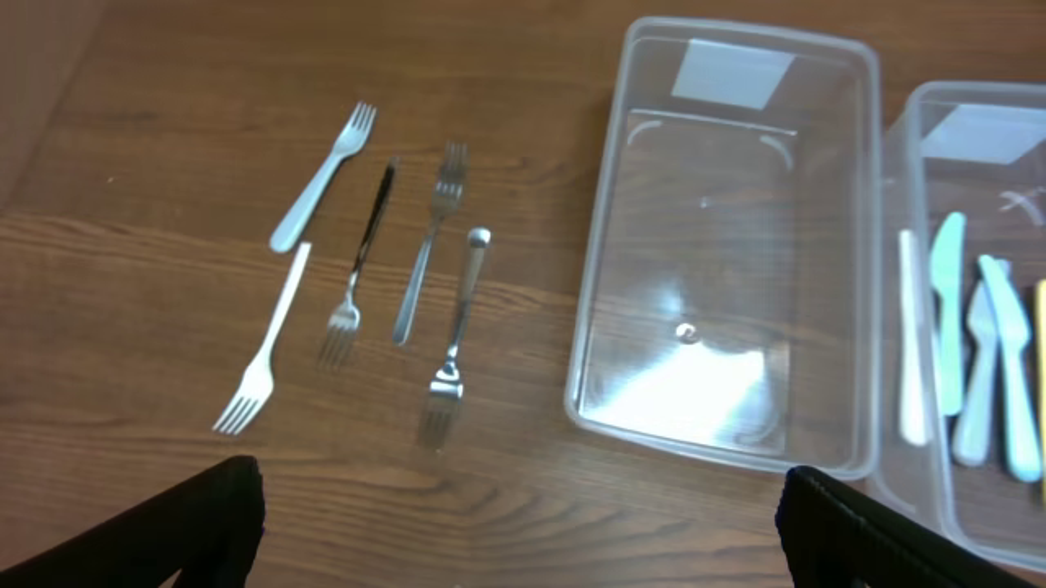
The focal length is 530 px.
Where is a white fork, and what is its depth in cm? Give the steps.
Location: (353, 136)
Edge pixels: (276, 252), (372, 106)
Apparent span = sqrt((372 - 276)**2 + (252 - 106)**2) = 175 px
Actual span ~ 16.5 cm
Distance from the camera = focal length * actual span / apparent span = 530 * 16.5 / 175 = 50.0 cm
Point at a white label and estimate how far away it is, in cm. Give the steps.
Location: (731, 74)
Edge pixels: (681, 67), (778, 81)
Apparent span = sqrt((778 - 681)**2 + (81 - 67)**2) = 98 px
Actual span ~ 8.0 cm
Distance from the camera = focal length * actual span / apparent span = 530 * 8.0 / 98 = 43.3 cm
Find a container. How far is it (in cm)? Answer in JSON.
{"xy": [728, 374], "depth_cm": 41.7}
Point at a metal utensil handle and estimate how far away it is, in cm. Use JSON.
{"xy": [478, 236], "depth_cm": 45.9}
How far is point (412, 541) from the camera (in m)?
0.39
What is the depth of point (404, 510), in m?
0.39
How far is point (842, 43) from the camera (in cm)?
38.9
